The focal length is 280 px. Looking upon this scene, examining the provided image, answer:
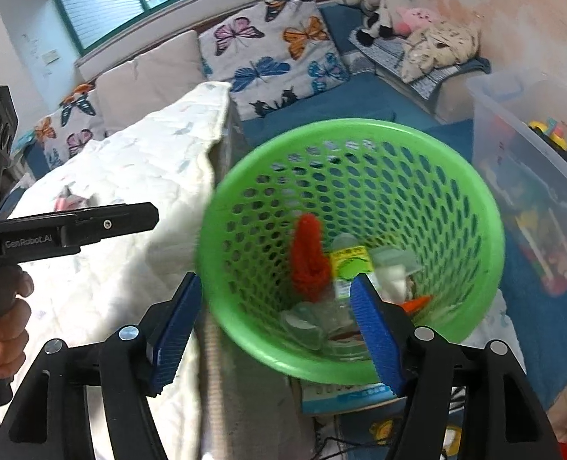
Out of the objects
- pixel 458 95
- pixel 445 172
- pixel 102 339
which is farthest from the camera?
pixel 458 95

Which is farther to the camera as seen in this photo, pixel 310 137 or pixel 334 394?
pixel 334 394

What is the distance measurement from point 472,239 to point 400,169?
0.12 m

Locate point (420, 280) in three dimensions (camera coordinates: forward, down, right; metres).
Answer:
(0.352, 0.074, 0.191)

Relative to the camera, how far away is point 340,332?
336mm

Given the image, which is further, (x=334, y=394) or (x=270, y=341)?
(x=334, y=394)

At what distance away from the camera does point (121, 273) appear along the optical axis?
0.25 m

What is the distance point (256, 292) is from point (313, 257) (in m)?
0.10

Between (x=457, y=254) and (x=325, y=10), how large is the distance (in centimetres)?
122.9

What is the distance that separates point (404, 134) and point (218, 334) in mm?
265

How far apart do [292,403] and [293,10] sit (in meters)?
1.26

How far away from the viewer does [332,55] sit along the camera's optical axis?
1018mm

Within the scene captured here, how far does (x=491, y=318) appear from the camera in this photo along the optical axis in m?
0.36

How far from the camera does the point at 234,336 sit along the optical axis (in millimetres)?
183

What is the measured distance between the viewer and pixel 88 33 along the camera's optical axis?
1.36 metres

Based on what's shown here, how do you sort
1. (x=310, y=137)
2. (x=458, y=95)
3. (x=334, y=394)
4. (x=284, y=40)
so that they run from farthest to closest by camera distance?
(x=284, y=40)
(x=458, y=95)
(x=334, y=394)
(x=310, y=137)

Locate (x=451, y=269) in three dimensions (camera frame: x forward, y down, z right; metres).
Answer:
(0.254, 0.045, 0.177)

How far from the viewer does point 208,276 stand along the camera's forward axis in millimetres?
219

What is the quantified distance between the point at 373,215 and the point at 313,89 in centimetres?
88.0

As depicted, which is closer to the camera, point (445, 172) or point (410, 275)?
point (445, 172)

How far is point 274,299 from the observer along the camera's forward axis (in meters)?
0.34

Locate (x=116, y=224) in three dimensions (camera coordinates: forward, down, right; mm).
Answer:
(140, -2, -97)

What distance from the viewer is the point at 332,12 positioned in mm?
958
